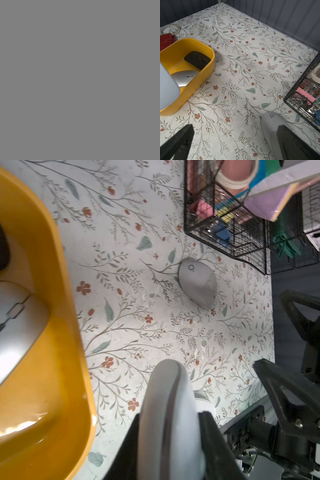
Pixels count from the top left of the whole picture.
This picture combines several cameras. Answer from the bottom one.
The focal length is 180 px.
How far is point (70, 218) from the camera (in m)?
0.218
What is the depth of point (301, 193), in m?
0.391
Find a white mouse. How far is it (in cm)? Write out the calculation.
Position in the image: (197, 285)
Opposite edges: (178, 267), (215, 294)
Apparent span = √((215 − 178)² + (294 − 267)²) = 46 px
True span ≈ 8.9 cm
Distance = focal length × true span ÷ apparent span = 180 × 8.9 ÷ 46 = 34.8 cm
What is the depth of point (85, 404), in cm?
16.5
